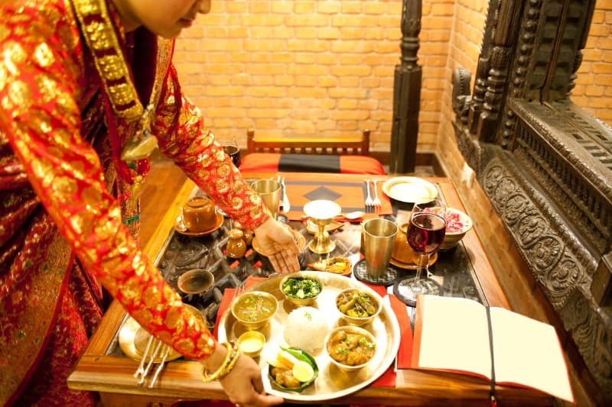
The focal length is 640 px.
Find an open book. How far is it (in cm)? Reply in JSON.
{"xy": [474, 350], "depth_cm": 115.1}
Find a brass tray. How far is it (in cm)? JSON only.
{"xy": [327, 370], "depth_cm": 113.6}
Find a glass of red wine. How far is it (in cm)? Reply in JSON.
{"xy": [424, 245], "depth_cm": 126.5}
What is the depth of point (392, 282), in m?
1.348
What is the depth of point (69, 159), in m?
0.918
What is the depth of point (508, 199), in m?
1.767
